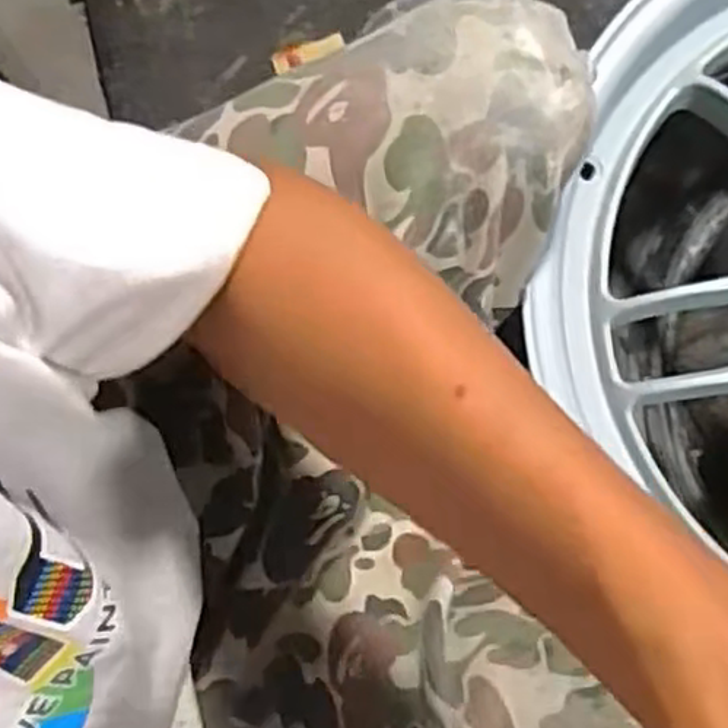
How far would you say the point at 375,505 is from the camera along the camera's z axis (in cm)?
51.2

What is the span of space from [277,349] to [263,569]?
193mm

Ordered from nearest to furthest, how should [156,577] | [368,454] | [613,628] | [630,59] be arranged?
[613,628] → [368,454] → [156,577] → [630,59]

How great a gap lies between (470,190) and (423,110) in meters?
0.041

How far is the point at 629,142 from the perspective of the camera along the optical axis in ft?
1.767

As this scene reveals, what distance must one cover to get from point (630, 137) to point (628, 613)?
1.307 feet

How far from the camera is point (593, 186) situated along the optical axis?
1.747 ft

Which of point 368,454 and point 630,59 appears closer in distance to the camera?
point 368,454

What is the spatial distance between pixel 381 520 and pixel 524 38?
0.256m

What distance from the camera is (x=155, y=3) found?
88.7 cm

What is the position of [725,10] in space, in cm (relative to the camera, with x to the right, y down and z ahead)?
(21.1, -20.5, 53.6)

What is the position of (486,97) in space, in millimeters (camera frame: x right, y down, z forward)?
(53, -115, 400)

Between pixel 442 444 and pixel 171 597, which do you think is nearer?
pixel 442 444

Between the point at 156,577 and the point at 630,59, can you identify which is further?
the point at 630,59

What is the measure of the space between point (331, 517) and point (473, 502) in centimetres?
22.6

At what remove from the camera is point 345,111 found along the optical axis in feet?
1.350

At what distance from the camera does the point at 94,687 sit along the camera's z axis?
0.360 meters

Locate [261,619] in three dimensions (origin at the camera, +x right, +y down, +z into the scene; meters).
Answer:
(-0.048, 0.119, 0.454)

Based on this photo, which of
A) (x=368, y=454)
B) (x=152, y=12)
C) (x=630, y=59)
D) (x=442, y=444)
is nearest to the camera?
(x=442, y=444)

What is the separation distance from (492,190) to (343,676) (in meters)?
0.239

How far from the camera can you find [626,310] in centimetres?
50.7

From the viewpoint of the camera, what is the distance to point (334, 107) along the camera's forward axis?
0.412 m

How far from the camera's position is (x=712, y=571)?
20.5 cm
